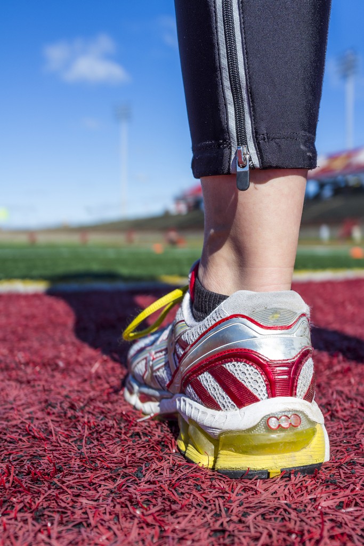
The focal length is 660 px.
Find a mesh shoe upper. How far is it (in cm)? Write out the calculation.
Location: (231, 353)
Opposite edges: (130, 366), (310, 341)
Apparent span = √((310 − 130)² + (366 − 341)²) = 182 px
Actual span ≈ 12.2 cm
Depth = focal length × actual span ÷ apparent span = 660 × 12.2 ÷ 182 = 44.2 cm
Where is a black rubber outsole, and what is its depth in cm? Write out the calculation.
Location: (265, 473)
Opposite edges: (219, 473), (318, 470)
Apparent span = √((318 − 219)² + (473 − 470)²) = 99 px
Actual span ≈ 6.4 cm
Depth = focal length × actual span ÷ apparent span = 660 × 6.4 ÷ 99 = 42.7 cm
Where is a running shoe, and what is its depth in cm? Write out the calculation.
Location: (233, 382)
Opposite edges: (145, 310), (326, 459)
Apparent span = √((326 − 145)² + (459 − 310)²) = 234 px
Actual span ≈ 15.6 cm
Depth = focal length × actual span ÷ apparent span = 660 × 15.6 ÷ 234 = 44.0 cm
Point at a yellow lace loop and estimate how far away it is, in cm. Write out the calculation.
Location: (151, 311)
Opposite edges: (125, 339), (187, 285)
Apparent span = √((187 − 125)² + (339 − 285)²) = 82 px
Actual span ≈ 6.7 cm
Depth = focal length × actual span ÷ apparent span = 660 × 6.7 ÷ 82 = 53.9 cm
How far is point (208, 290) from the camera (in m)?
0.49
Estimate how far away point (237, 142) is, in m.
0.43
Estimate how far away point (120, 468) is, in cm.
42.9
